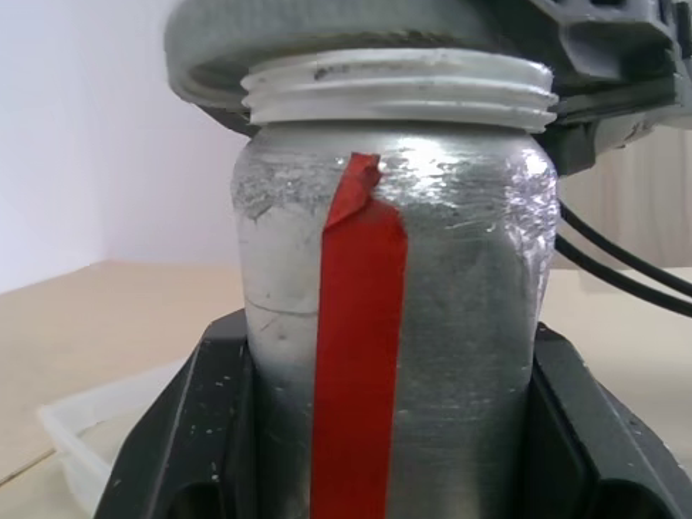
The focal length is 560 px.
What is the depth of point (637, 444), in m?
0.06
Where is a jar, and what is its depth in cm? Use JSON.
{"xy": [397, 360], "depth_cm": 6.3}
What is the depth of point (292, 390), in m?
0.07
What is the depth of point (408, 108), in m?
0.06
